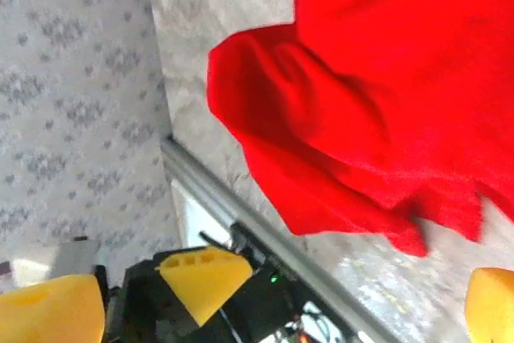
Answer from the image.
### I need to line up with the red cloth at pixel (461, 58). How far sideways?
5.1cm to the right

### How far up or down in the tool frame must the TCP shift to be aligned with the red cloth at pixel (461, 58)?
3.3cm up

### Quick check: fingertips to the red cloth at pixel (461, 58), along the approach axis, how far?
5.5cm

